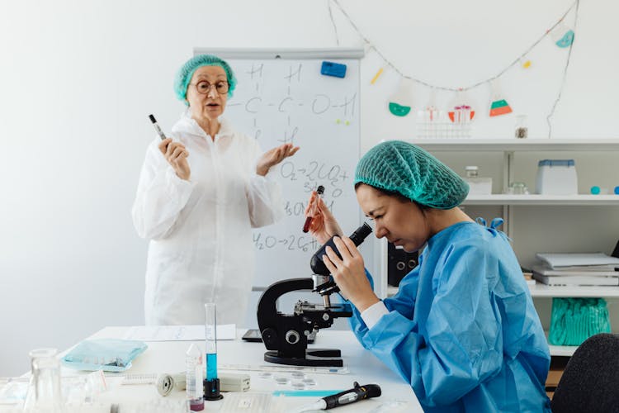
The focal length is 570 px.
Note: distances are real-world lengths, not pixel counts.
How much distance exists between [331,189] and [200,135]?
83 cm

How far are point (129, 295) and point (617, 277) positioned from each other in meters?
2.55

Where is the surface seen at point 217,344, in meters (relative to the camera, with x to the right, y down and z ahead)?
(-0.26, 0.38, 1.60)

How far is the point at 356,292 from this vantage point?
4.44 feet

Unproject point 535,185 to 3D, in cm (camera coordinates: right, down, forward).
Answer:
(121, -11, 307)

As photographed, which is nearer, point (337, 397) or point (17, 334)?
point (337, 397)

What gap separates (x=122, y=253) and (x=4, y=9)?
1490 mm

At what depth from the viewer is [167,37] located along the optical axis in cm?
313

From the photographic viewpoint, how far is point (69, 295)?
323cm

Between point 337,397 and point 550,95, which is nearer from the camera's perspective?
point 337,397

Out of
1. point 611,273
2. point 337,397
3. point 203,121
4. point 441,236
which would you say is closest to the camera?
point 337,397

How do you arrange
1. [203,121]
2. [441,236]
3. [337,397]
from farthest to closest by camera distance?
[203,121], [441,236], [337,397]

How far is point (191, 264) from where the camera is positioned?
222 cm

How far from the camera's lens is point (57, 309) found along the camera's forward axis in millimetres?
3242

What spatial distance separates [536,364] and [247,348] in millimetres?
738

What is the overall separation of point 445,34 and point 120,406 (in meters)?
2.64

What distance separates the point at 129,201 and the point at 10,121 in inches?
31.4

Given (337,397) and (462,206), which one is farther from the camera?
(462,206)

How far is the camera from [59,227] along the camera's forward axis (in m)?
3.21

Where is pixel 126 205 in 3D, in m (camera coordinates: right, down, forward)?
(-1.01, -0.01, 3.18)

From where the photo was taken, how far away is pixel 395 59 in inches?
123

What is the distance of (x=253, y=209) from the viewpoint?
2344mm

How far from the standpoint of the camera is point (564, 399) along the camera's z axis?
1309 mm
